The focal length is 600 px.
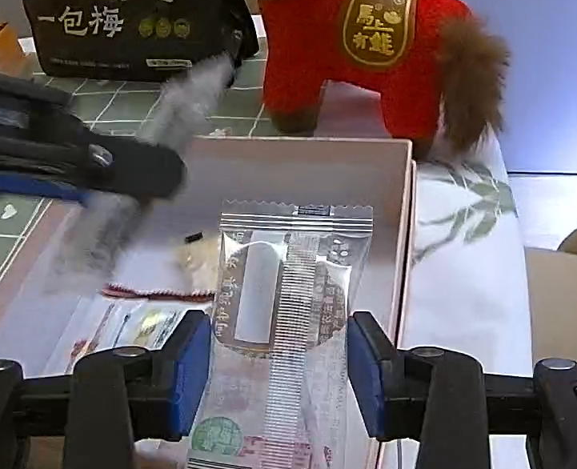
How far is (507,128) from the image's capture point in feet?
4.605

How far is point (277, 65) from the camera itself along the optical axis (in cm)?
42.5

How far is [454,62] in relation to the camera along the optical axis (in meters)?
0.362

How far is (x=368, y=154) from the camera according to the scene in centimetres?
32.7

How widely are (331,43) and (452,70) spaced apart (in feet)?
0.283

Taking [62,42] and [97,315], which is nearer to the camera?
[97,315]

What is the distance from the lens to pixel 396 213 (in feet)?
1.129

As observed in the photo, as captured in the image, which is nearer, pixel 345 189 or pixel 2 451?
pixel 2 451

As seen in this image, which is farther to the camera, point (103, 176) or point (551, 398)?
point (103, 176)

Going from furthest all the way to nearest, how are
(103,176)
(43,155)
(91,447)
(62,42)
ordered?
(62,42)
(103,176)
(43,155)
(91,447)

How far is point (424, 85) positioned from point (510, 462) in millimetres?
244

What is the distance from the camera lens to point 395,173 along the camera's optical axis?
1.079 ft

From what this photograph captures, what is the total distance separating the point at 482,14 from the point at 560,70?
0.241 m

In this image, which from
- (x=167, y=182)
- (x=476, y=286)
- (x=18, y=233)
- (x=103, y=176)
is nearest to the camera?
(x=103, y=176)

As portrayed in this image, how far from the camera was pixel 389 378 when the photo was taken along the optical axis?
0.099 m

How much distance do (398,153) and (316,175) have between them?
0.164 ft

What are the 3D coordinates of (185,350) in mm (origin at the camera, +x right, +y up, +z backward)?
(-19, -21, -107)

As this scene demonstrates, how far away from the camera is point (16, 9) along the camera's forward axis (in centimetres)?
135.3

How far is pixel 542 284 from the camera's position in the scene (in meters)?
0.723

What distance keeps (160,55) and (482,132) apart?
0.956 ft

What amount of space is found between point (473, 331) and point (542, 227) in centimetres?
118.4

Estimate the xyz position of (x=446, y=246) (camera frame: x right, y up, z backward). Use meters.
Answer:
(0.092, -0.008, -0.342)

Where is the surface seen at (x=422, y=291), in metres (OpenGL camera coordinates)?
(0.074, -0.032, -0.324)
